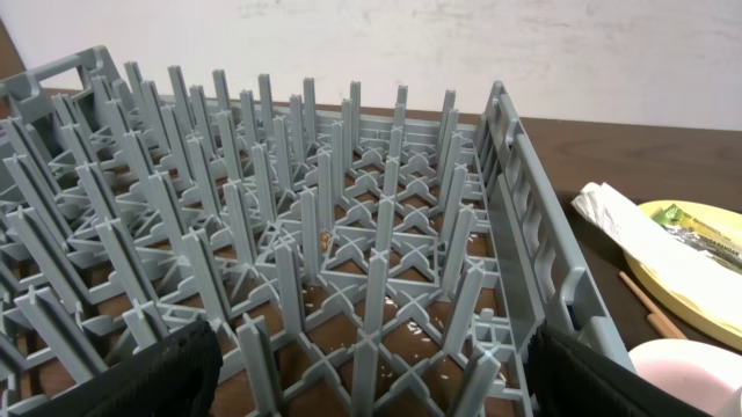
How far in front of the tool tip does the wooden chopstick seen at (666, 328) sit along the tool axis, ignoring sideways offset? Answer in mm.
142 millimeters.

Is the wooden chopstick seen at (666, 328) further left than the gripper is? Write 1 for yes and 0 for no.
0

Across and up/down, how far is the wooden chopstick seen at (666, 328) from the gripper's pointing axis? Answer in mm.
Right: 220 millimeters and down: 132 millimeters.

